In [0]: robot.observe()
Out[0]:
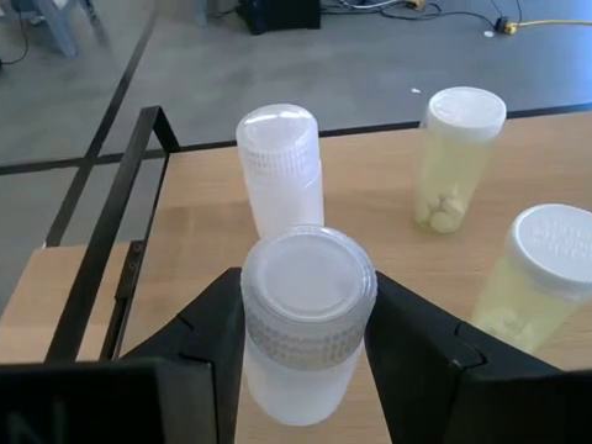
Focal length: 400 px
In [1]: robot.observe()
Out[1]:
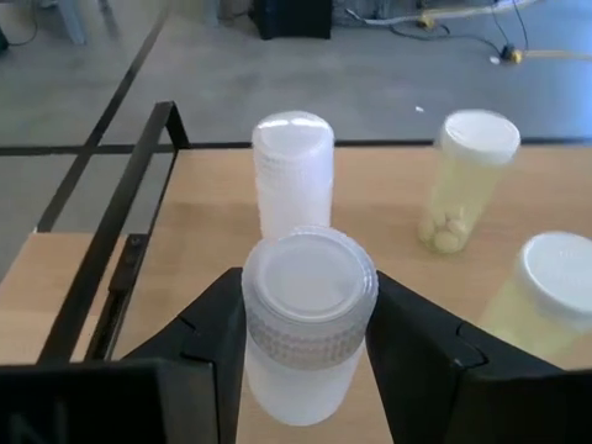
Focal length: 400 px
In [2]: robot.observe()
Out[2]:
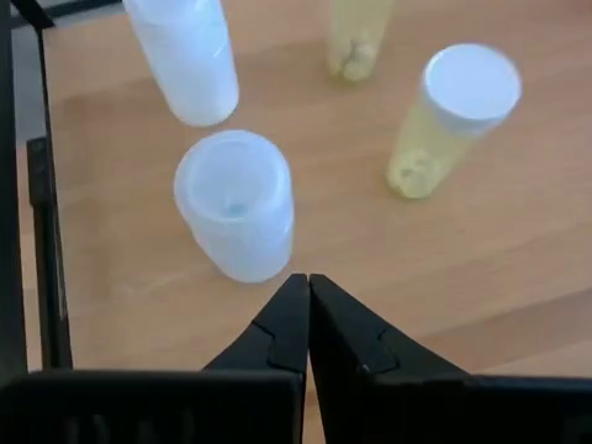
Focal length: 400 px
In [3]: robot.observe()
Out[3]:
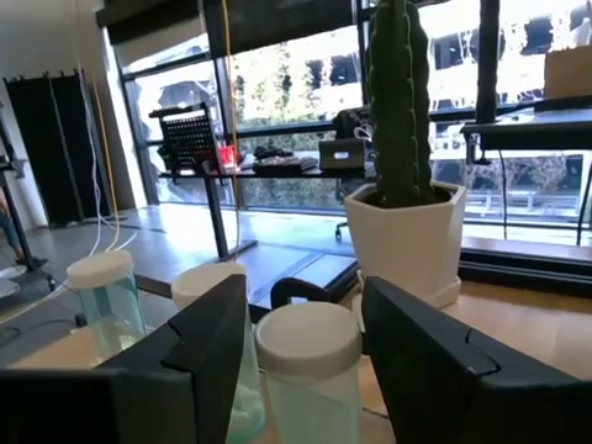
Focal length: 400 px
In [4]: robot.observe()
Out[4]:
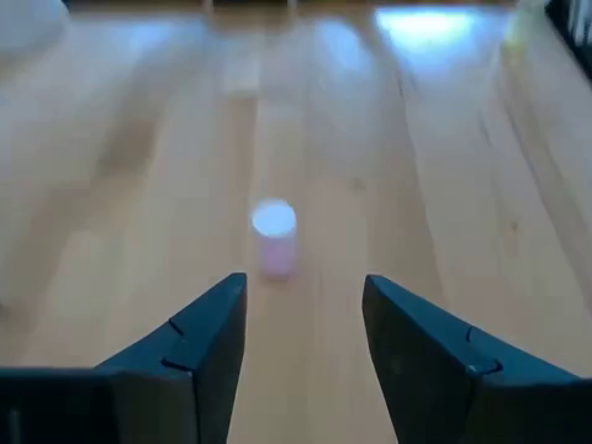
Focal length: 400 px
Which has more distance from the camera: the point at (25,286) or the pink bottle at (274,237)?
point at (25,286)
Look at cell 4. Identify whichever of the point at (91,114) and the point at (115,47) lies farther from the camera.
point at (115,47)
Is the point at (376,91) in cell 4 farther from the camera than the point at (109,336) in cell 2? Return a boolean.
True
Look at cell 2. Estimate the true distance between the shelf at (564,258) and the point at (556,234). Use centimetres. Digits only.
1.0
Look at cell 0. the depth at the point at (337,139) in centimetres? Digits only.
24.3
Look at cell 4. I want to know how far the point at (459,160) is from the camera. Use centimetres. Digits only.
35.8
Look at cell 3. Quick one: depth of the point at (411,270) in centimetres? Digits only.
48.7
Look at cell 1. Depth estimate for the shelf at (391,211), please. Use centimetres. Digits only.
20.9
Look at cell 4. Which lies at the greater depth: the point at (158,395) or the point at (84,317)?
point at (84,317)
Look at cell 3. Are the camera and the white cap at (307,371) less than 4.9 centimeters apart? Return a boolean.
False
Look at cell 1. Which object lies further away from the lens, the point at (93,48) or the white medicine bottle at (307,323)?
point at (93,48)
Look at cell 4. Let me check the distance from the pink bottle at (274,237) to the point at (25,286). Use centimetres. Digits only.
19.9
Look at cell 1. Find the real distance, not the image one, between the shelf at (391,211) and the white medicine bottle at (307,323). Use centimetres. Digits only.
13.2
